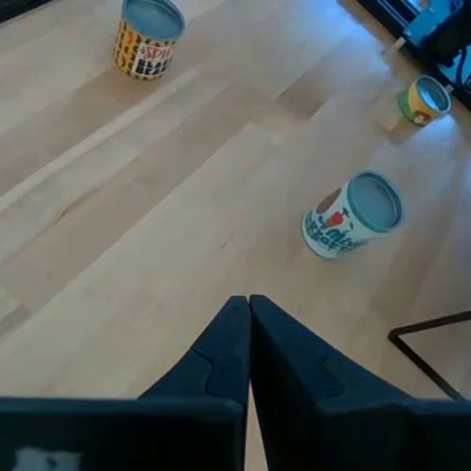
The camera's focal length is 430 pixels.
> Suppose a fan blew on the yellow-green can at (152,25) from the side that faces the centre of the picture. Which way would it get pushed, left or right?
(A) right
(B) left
(B) left
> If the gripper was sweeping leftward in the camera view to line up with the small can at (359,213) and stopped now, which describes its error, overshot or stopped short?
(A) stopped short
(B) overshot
(B) overshot
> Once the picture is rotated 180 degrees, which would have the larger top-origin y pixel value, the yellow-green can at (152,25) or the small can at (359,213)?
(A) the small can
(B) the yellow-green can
(B) the yellow-green can
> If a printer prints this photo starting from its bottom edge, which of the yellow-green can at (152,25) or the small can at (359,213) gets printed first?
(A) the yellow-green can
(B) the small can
(B) the small can
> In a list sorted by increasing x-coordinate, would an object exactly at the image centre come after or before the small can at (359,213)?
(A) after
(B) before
(B) before
